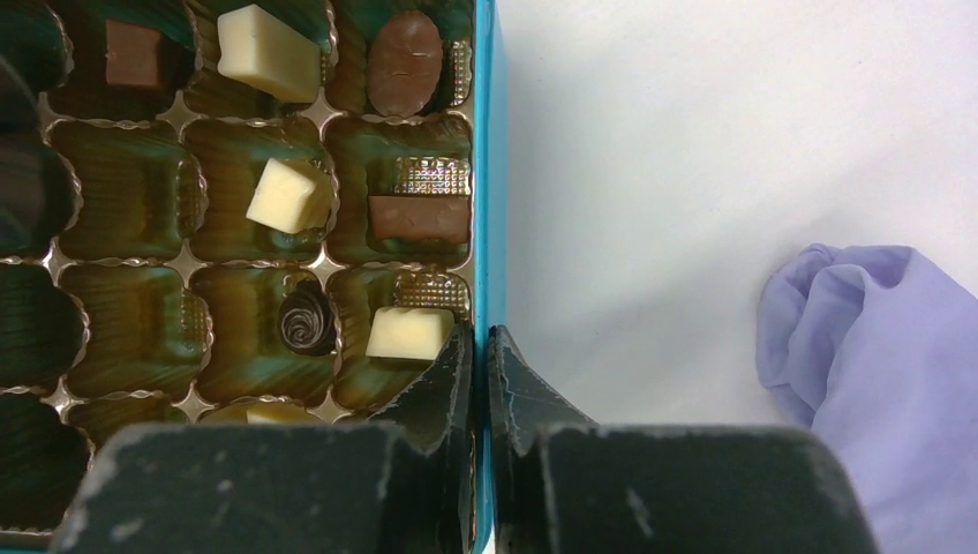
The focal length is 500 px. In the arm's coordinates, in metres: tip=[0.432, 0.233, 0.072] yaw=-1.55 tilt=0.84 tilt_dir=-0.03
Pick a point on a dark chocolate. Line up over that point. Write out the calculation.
Dark chocolate: pixel (307, 329)
Spot straight below the gripper: (474, 310)
Error right in the image: about -0.057 m
Error up in the image: about -0.001 m
Image right, in the arm's axes = (cos(yaw), sin(yaw)) = (cos(-1.55), sin(-1.55)) = (0.021, -1.000)
Image up, in the arm's axes = (-sin(yaw), cos(yaw)) = (1.000, 0.021)
Move = error right * image right + error up * image up = -0.057 * (0.021, -1.000) + (-0.001) * (1.000, 0.021) = (-0.002, 0.057) m
Goal = tip + move = (0.432, 0.233) + (-0.002, 0.057) = (0.430, 0.290) m
Distance to move = sqrt((-0.002)^2 + 0.057^2) = 0.057 m
Lined up before moving (within 0.02 m)? 0.057 >= 0.02, so no
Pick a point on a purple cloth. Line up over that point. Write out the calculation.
Purple cloth: pixel (867, 317)
Spot straight below the gripper: (474, 310)
Error right in the image: about 0.117 m
Error up in the image: about 0.005 m
Image right, in the arm's axes = (cos(yaw), sin(yaw)) = (cos(-1.55), sin(-1.55)) = (0.021, -1.000)
Image up, in the arm's axes = (-sin(yaw), cos(yaw)) = (1.000, 0.021)
Move = error right * image right + error up * image up = 0.117 * (0.021, -1.000) + 0.005 * (1.000, 0.021) = (0.007, -0.117) m
Goal = tip + move = (0.432, 0.233) + (0.007, -0.117) = (0.439, 0.116) m
Distance to move = sqrt(0.007^2 + (-0.117)^2) = 0.117 m
Lined up before moving (within 0.02 m)? 0.117 >= 0.02, so no
